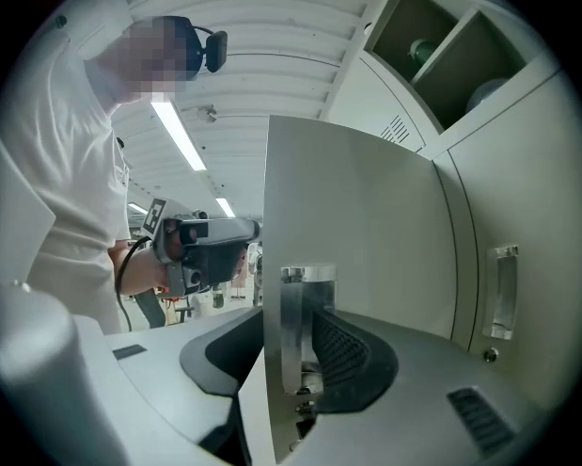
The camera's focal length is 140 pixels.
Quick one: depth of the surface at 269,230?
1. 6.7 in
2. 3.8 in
2. 3.8 in
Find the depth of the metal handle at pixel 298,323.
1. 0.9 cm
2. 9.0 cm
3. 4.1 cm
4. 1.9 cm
2. 9.0 cm
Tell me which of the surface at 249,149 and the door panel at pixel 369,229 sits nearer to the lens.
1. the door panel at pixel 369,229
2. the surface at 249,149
1. the door panel at pixel 369,229
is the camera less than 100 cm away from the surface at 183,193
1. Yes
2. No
2. No
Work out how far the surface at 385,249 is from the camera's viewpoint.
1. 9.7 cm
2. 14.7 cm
1. 9.7 cm
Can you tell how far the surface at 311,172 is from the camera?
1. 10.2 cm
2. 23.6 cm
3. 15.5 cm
1. 10.2 cm
